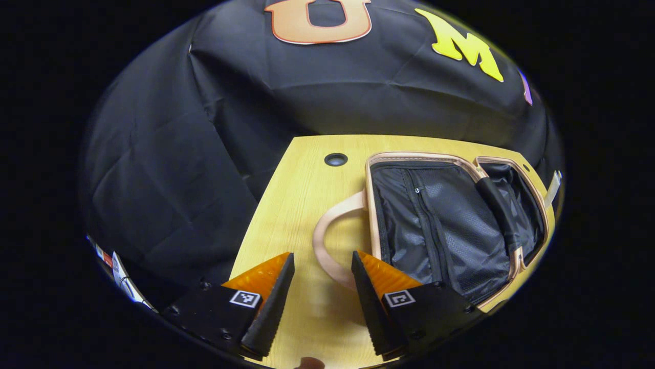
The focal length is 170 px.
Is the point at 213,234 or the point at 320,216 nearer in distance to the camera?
the point at 320,216

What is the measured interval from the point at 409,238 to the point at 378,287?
0.344ft

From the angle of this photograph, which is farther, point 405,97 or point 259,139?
point 259,139

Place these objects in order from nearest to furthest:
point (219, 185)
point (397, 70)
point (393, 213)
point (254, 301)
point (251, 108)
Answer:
point (254, 301) → point (393, 213) → point (397, 70) → point (251, 108) → point (219, 185)

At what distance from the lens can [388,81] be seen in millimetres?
326

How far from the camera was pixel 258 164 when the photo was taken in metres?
0.575

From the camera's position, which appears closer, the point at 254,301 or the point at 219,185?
the point at 254,301

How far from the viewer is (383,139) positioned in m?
0.434

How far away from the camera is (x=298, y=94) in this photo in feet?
1.246

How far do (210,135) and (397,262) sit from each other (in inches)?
23.16

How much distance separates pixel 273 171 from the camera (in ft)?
1.992

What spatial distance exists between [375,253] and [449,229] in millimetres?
115

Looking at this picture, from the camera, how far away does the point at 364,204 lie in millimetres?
233

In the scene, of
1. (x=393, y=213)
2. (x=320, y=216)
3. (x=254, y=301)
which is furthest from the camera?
(x=320, y=216)

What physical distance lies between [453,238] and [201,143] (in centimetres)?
64.9

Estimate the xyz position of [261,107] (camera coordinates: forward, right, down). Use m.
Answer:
(0.414, -0.198, -0.274)

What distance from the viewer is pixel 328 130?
468 millimetres

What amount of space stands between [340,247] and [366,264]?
0.306 ft

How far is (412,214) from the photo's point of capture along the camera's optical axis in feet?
0.634

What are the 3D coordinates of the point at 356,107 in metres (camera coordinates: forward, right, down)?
(0.399, 0.084, -0.252)

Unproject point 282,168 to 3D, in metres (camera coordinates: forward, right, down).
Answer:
(0.357, -0.100, -0.048)

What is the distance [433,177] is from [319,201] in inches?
8.05

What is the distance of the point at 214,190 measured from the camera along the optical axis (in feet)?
1.537
